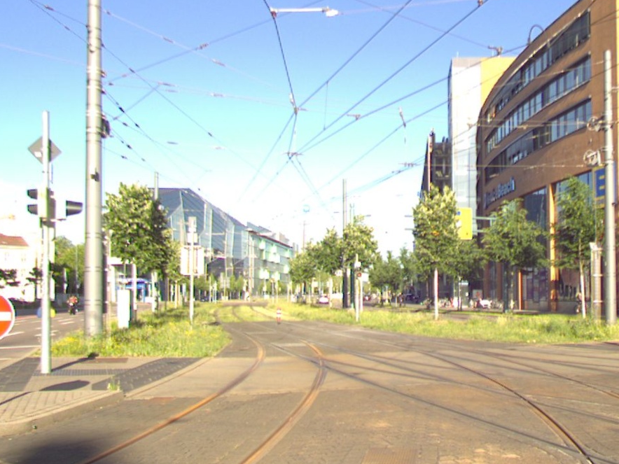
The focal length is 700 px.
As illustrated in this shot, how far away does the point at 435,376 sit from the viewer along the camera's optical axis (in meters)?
11.5

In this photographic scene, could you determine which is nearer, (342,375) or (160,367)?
(342,375)

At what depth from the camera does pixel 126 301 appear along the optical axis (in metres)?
25.8

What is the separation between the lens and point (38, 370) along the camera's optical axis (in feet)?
43.6

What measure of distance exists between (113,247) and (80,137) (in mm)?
10203

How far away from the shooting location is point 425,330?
81.7 feet

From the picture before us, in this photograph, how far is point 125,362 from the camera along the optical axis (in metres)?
14.8

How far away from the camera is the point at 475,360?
45.6 ft

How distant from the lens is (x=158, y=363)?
47.0 feet

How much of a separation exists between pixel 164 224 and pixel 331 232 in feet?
82.4

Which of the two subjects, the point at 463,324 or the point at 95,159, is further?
the point at 463,324

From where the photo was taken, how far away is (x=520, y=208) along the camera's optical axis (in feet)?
158

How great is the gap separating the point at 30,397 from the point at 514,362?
332 inches

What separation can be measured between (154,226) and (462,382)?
21.7 metres

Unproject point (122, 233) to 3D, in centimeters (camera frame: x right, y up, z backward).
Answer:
(-750, -10, -2929)

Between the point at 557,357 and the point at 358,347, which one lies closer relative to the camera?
the point at 557,357

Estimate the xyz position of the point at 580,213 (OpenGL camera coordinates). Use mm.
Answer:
(15362, 1063, -38489)

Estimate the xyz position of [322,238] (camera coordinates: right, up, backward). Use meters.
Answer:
(1.12, -0.51, -54.02)

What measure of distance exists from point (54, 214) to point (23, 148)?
1269mm

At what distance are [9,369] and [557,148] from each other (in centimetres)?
4932

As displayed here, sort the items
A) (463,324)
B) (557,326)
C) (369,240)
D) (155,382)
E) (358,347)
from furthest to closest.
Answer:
(369,240) → (463,324) → (557,326) → (358,347) → (155,382)

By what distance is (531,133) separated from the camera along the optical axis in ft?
198

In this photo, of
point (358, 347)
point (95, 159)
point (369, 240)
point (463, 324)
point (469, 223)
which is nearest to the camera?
point (358, 347)
